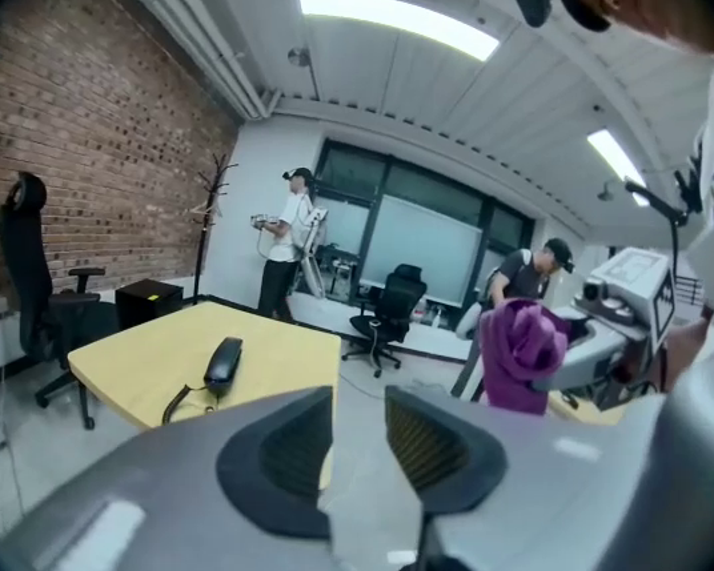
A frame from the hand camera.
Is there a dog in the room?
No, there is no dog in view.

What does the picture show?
A wide-angle view past a gripper's dark jaws shows a room with a brick wall, a yellow table with a black telephone handset, office chairs, two people in caps, and a purple cloth hanging near some robotic equipment.

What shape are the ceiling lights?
The ceiling lights are long and rectangular.

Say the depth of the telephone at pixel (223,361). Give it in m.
0.33 m

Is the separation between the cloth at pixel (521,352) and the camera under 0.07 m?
nope

